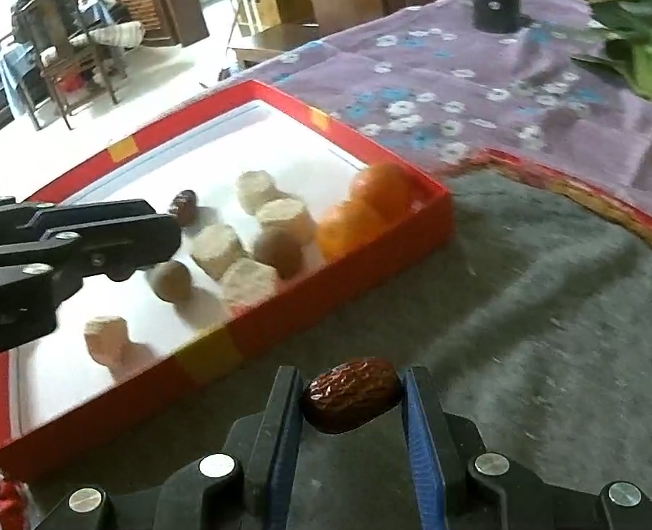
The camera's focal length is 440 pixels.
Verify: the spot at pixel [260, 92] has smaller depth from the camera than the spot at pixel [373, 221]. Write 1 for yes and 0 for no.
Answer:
0
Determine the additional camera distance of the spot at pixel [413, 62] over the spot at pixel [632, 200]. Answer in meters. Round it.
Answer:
0.20 meters
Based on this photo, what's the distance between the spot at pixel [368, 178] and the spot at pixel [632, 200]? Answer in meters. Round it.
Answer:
0.16 meters
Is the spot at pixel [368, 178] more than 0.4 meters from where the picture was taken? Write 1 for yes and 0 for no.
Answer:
0
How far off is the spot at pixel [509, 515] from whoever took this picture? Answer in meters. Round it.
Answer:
0.06 meters
